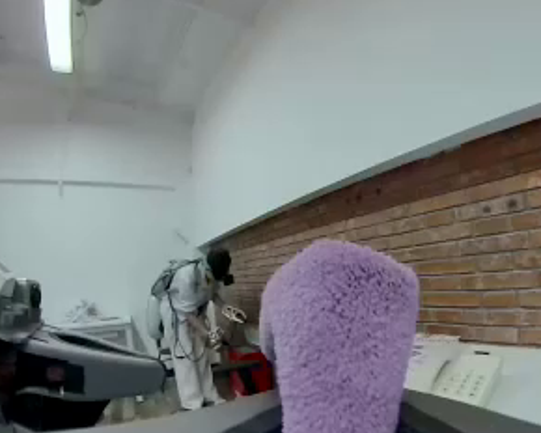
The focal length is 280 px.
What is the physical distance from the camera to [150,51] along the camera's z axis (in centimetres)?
272.5

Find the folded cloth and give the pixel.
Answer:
[338, 387]

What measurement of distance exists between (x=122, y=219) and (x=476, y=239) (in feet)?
11.48

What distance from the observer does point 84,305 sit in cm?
275.5

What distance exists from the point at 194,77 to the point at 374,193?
2.85 m

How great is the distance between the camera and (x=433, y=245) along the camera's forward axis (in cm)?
89.5

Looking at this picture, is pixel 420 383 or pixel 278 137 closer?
pixel 420 383

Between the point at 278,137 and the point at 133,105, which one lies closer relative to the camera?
the point at 278,137

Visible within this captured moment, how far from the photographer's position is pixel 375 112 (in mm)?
1011

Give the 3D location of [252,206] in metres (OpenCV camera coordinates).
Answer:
(-0.122, -0.071, 1.966)

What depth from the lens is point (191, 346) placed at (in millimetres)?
2167

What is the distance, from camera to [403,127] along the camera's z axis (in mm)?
888

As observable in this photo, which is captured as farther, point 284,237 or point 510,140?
point 284,237

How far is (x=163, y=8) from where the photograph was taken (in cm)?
223.1

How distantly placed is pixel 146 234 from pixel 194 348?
1.68 m

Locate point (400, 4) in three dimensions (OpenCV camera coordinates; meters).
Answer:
(0.459, -0.863, 0.910)

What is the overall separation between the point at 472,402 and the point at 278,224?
5.337ft

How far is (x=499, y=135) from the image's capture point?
69.7 centimetres
